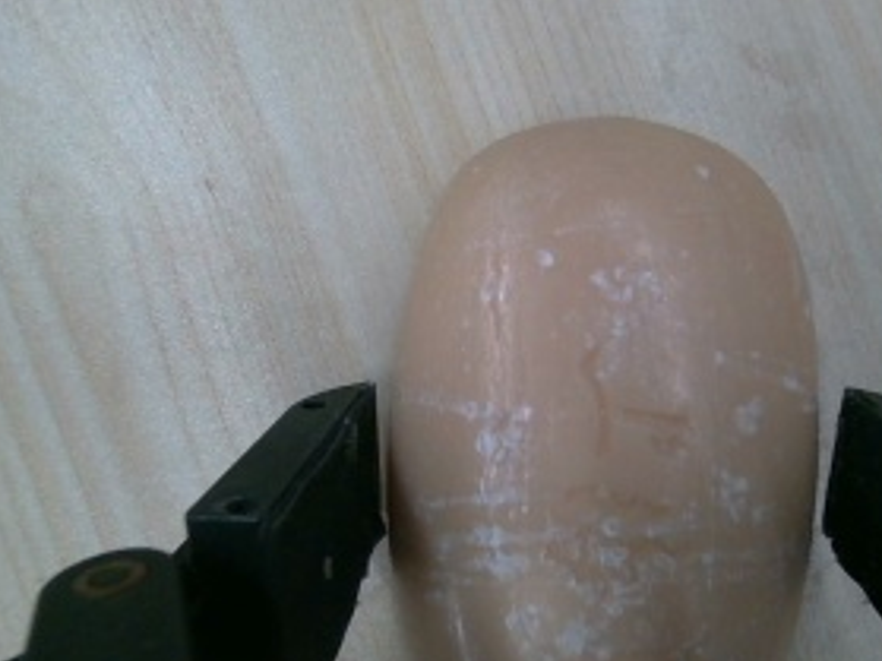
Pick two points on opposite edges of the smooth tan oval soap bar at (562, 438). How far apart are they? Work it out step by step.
Physical size: about 4.7 cm
Opposite edges: (393, 438), (814, 438)
Apparent size = 814 - 393 = 421 px
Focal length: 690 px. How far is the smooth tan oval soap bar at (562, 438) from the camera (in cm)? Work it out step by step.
Depth = focal length * physical size / apparent size = 690 * 4.7 / 421 = 7.7 cm
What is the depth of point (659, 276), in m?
0.07
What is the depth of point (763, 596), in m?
0.07
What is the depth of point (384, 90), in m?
0.11
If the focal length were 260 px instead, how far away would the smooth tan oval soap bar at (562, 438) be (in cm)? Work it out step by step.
Depth = focal length * physical size / apparent size = 260 * 4.7 / 421 = 2.9 cm
